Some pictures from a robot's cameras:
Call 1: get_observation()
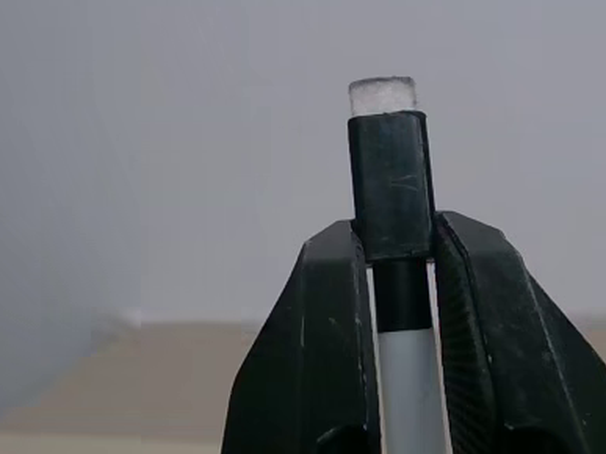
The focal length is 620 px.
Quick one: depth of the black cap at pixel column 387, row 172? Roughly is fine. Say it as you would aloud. ten centimetres
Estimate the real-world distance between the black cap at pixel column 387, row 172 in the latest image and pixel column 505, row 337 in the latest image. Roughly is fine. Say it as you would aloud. four centimetres
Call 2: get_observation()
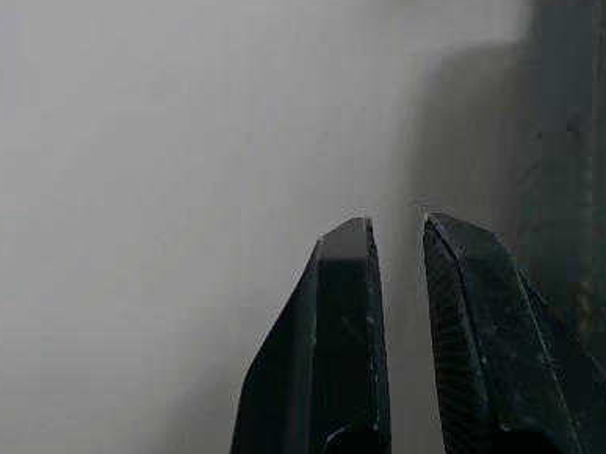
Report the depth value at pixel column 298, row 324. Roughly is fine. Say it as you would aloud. seven centimetres
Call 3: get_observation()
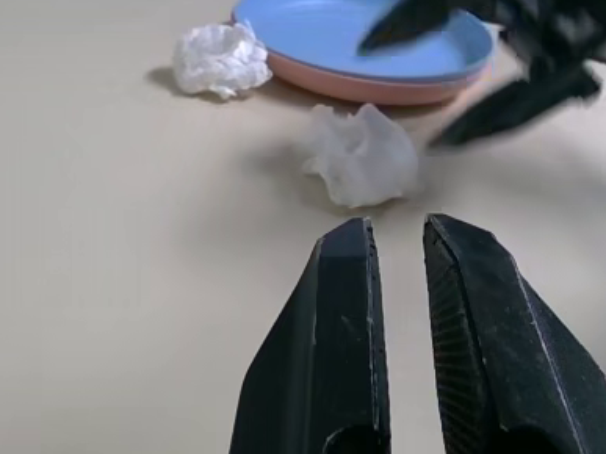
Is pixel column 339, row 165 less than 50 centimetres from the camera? yes
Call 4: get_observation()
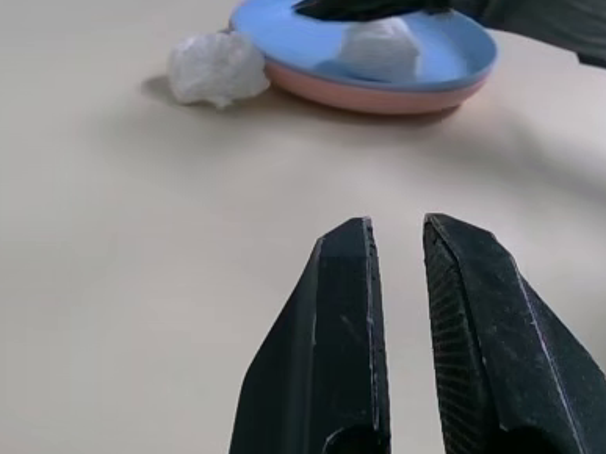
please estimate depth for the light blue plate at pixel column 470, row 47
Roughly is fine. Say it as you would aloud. forty-five centimetres
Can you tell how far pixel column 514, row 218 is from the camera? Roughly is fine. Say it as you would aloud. thirty-one centimetres
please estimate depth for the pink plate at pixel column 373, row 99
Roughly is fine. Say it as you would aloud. thirty-seven centimetres
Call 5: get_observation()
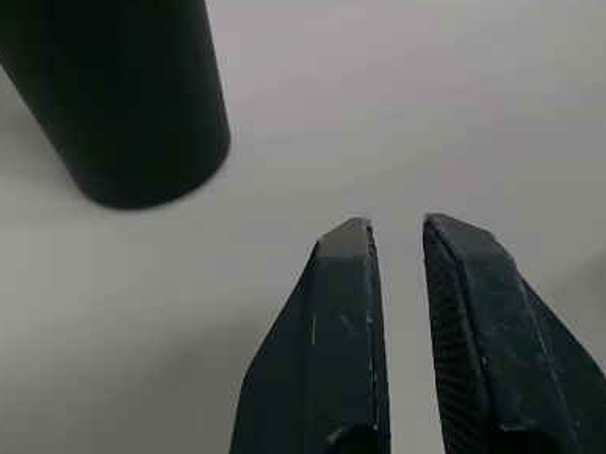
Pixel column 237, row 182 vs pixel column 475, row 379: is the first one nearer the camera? no
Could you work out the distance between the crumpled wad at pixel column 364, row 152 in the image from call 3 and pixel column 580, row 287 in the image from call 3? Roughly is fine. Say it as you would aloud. twelve centimetres
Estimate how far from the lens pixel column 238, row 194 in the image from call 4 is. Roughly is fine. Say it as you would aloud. thirty centimetres
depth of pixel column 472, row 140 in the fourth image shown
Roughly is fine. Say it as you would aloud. thirty-seven centimetres
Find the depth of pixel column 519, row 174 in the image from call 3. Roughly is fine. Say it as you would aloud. thirty-five centimetres
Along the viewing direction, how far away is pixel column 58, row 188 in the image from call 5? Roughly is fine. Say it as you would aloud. twenty-four centimetres
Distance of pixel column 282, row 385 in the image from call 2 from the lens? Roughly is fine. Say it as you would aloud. seven centimetres
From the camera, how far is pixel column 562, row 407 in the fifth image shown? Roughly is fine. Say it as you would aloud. six centimetres
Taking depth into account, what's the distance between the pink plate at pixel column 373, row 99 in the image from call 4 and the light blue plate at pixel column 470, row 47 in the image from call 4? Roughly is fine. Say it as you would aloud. thirteen centimetres
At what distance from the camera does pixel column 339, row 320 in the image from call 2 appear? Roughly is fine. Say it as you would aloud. seven centimetres
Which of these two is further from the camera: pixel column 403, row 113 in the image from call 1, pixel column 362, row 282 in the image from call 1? pixel column 403, row 113 in the image from call 1
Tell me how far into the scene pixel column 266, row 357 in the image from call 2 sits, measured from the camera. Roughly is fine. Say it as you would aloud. seven centimetres
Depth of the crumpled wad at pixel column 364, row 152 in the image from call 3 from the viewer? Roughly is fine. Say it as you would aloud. thirty centimetres
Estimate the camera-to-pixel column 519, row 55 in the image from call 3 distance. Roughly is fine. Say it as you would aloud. twenty-nine centimetres
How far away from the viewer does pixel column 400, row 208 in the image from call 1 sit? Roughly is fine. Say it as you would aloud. ten centimetres
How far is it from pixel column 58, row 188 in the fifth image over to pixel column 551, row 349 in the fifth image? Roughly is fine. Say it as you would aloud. twenty-one centimetres
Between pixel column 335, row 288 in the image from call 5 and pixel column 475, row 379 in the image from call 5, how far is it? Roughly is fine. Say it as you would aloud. two centimetres
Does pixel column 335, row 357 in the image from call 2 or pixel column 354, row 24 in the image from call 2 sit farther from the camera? pixel column 354, row 24 in the image from call 2
